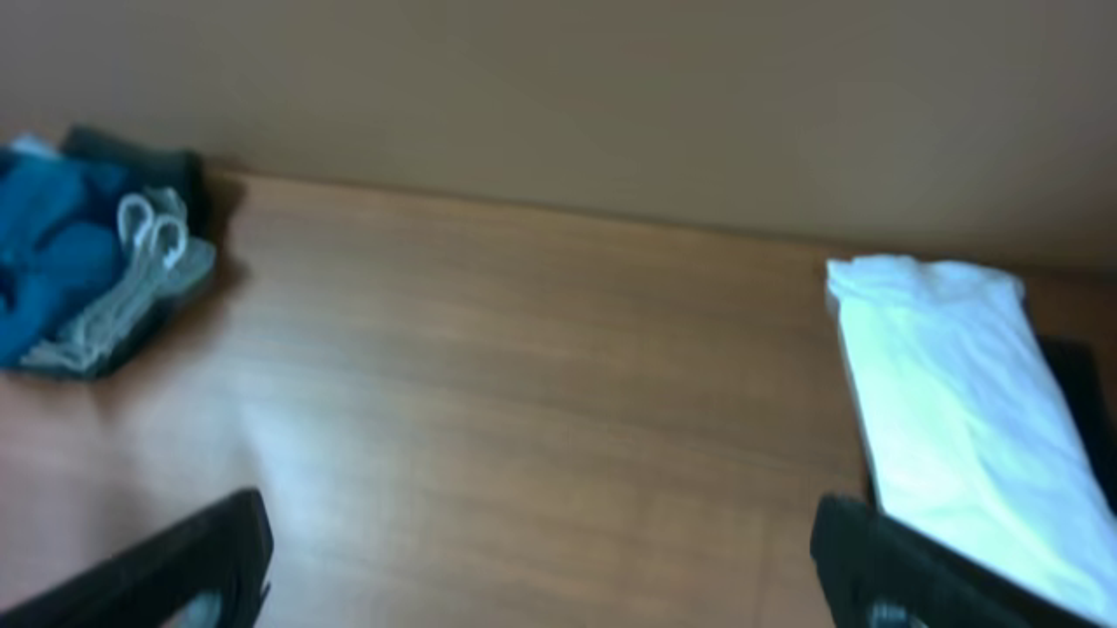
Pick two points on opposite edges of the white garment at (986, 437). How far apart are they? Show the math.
Physical size ~ 17.9 cm
Edge pixels: (875, 481), (1065, 407)
Size in pixels = sqrt((1065 - 875)**2 + (481 - 407)**2) = 204 px
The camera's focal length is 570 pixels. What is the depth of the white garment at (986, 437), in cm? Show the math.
Depth = focal length * physical size / size in pixels = 570 * 17.9 / 204 = 50.0 cm
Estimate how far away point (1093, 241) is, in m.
0.527
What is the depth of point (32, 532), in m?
0.503
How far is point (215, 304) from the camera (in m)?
0.612
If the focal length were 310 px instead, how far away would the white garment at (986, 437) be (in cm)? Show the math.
Depth = focal length * physical size / size in pixels = 310 * 17.9 / 204 = 27.2 cm
